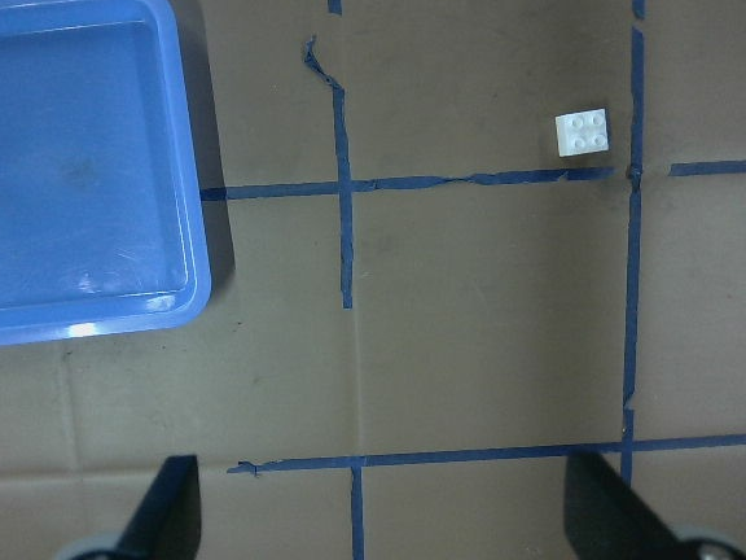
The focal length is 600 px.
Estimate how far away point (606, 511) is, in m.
0.122
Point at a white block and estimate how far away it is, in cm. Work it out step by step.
Location: (580, 131)
Edges: (556, 136), (606, 129)
Span in the image = √((606 − 556)² + (136 − 129)²) = 50 px
True span ≈ 3.7 cm
Depth = focal length × true span ÷ span in the image = 600 × 3.7 ÷ 50 = 44.4 cm
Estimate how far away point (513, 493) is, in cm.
53.0
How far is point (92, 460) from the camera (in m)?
0.523
